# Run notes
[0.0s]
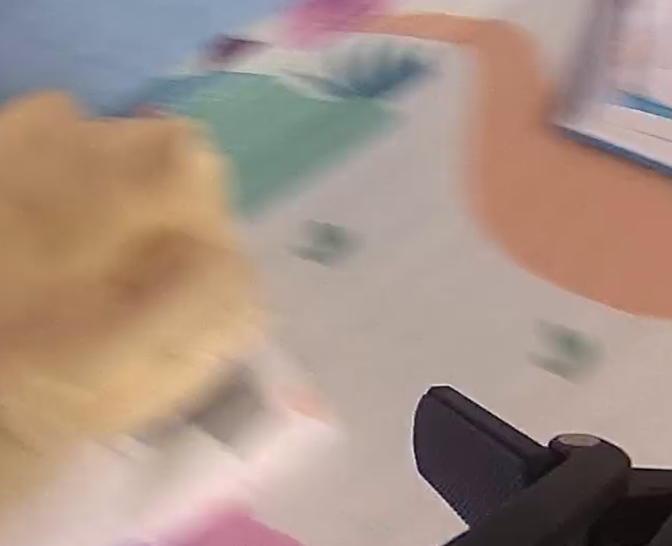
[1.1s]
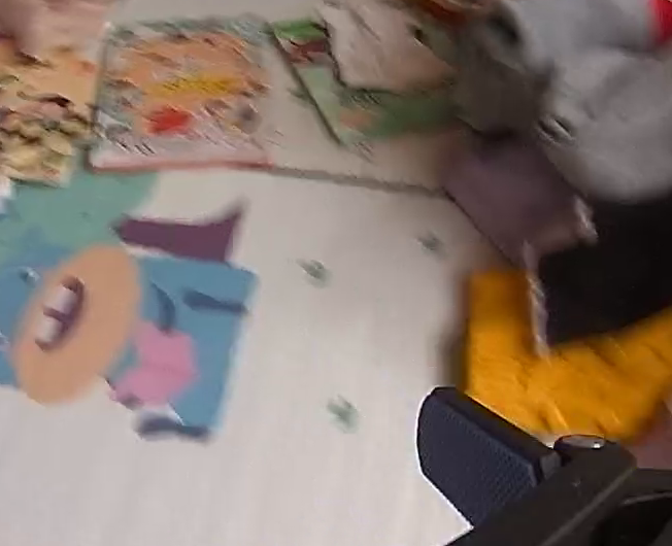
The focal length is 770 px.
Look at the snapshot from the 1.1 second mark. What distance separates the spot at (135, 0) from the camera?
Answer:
0.972 m
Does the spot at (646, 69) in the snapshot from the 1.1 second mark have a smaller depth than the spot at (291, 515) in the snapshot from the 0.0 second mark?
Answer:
No
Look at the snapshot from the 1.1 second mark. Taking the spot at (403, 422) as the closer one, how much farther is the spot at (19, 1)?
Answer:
0.246 m
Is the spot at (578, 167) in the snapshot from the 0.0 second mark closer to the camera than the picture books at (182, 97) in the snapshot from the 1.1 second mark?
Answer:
Yes
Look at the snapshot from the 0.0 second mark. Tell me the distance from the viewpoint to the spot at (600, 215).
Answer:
0.334 m
